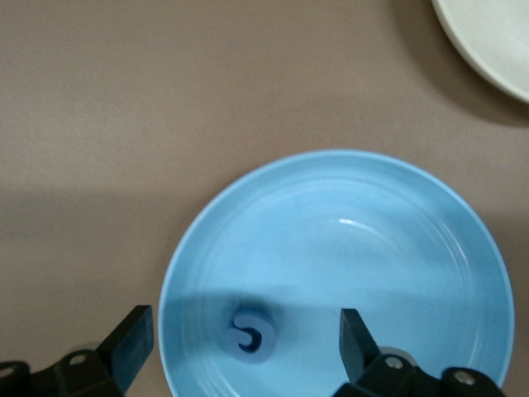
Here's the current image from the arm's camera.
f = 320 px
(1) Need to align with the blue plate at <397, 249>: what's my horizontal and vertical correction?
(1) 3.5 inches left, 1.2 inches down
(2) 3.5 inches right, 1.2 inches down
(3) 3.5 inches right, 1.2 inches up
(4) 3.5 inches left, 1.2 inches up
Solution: 3
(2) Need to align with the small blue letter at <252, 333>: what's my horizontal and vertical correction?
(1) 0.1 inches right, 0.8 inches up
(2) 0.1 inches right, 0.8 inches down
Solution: 2
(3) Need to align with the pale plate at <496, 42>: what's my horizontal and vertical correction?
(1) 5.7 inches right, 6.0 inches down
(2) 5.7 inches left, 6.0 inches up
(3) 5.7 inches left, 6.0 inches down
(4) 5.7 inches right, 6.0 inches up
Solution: 4
